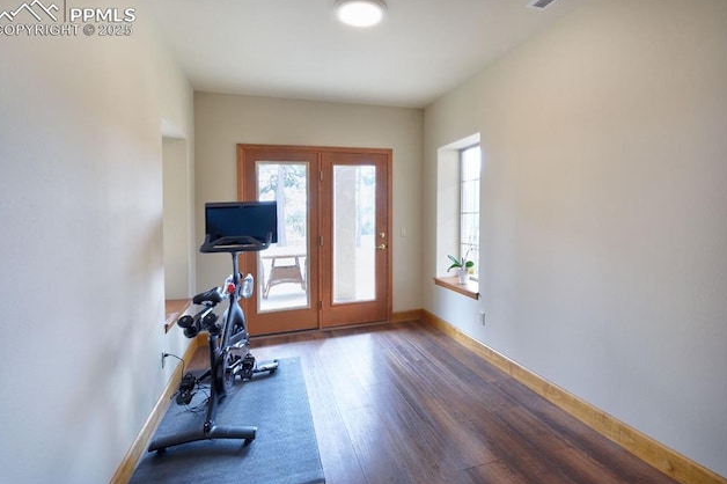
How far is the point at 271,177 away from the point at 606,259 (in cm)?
310

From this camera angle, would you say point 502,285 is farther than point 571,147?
Yes

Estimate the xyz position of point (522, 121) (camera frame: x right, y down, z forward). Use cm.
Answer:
(123, -94, 269)

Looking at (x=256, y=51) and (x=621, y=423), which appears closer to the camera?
(x=621, y=423)

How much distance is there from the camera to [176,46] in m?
2.64

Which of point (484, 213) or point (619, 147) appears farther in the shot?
point (484, 213)

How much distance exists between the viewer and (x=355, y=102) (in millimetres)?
3964

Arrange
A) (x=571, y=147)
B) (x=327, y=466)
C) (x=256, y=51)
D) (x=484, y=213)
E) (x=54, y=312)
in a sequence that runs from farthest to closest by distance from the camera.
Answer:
(x=484, y=213) > (x=256, y=51) > (x=571, y=147) > (x=327, y=466) > (x=54, y=312)

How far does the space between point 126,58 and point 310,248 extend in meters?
2.44

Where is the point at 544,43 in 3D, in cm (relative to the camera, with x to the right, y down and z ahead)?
(127, -140, 244)

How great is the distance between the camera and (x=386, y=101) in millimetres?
3935

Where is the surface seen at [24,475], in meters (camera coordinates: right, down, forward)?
(-1.03, 0.71, 1.04)

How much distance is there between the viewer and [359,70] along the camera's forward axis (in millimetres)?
3083

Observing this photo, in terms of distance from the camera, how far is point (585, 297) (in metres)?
2.22

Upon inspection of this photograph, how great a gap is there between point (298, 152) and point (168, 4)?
1835 millimetres

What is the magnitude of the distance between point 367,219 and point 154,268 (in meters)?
2.40

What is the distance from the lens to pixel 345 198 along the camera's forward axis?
403 cm

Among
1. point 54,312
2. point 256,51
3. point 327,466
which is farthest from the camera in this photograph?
point 256,51

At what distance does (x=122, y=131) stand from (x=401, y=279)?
323cm

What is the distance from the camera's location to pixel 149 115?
7.17 ft

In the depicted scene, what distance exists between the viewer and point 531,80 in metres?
2.58

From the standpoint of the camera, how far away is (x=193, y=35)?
2.47 meters

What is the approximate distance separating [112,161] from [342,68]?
2.08m
